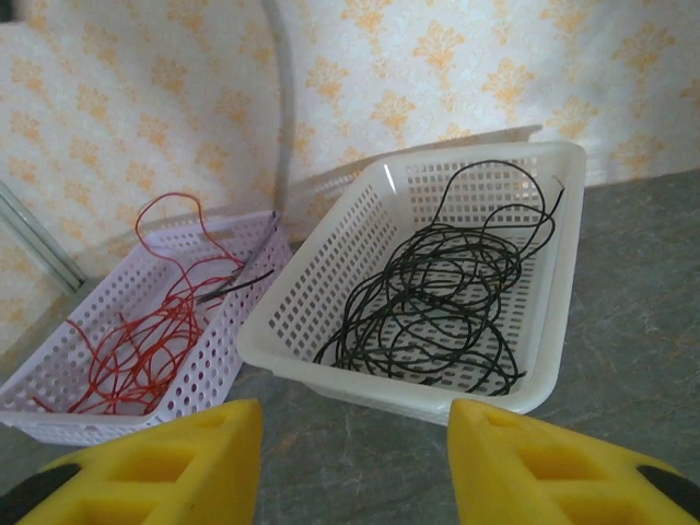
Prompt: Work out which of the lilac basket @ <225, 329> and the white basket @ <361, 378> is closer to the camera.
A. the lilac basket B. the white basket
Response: B

